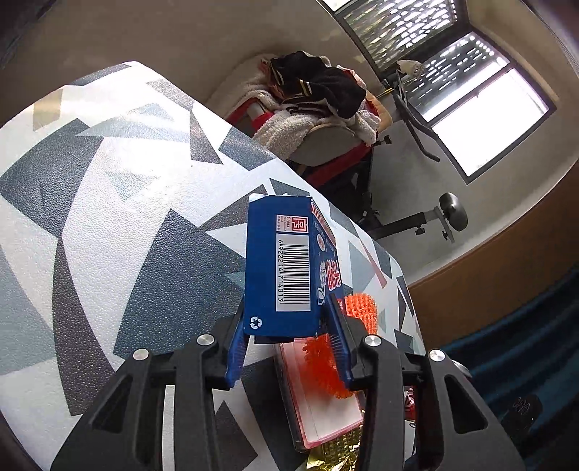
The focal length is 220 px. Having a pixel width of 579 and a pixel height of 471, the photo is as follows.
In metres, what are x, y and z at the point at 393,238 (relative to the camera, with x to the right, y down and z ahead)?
(0.633, -0.013, 1.237)

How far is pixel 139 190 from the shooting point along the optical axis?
0.181 metres

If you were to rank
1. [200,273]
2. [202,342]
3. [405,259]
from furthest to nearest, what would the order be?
1. [405,259]
2. [200,273]
3. [202,342]

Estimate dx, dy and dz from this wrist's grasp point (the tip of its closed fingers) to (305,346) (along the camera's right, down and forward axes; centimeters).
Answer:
(1.6, 5.8, 5.1)

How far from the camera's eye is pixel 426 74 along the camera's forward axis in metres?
1.158

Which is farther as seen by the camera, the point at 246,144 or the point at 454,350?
the point at 454,350

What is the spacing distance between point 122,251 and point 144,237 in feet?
0.085

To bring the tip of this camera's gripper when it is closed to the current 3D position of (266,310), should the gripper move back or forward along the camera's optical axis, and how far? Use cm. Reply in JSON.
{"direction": "back", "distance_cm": 3.9}

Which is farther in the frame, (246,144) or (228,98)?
(228,98)

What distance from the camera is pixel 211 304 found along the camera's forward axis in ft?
0.597

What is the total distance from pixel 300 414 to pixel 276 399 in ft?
0.106

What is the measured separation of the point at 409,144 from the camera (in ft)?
3.824

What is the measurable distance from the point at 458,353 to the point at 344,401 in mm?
708

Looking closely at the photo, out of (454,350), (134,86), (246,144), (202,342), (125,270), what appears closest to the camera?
(202,342)

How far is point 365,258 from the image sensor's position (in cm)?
47.7

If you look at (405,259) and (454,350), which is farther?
(405,259)

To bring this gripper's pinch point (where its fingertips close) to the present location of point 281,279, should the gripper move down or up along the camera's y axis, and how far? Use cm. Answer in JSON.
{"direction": "up", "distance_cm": 1.8}

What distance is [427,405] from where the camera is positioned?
0.045 meters

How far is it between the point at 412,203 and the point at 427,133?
0.512 metres

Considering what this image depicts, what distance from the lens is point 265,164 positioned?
0.381 m

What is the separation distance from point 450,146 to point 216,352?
1.700m

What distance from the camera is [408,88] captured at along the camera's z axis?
125.9cm

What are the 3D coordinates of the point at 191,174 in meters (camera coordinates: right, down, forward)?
(-0.117, -0.081, 0.244)

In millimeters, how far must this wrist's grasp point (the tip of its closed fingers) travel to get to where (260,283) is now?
41

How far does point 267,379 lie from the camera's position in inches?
6.89

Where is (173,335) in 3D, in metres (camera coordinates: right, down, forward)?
(-0.087, 0.072, 0.143)

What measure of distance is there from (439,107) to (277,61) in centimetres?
127.5
